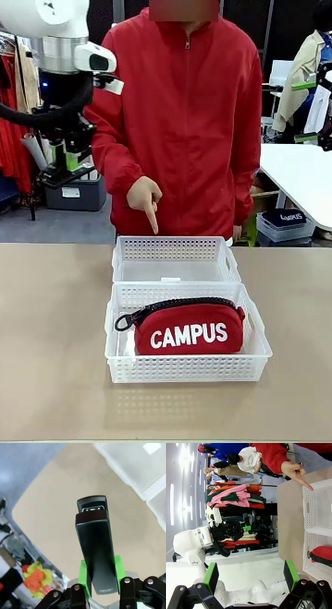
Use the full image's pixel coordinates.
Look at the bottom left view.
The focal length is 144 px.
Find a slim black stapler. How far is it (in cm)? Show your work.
Pixel: (94, 547)
Edge pixels: (81, 547), (112, 543)
Size in the image = sqrt((112 - 81)^2 + (547 - 543)^2) = 31 px
Physical size ≈ 2.6 cm
Depth = focal length * physical size / size in the image = 144 * 2.6 / 31 = 12.1 cm
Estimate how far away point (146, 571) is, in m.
0.523
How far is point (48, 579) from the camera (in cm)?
153.1
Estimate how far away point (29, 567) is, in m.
1.499
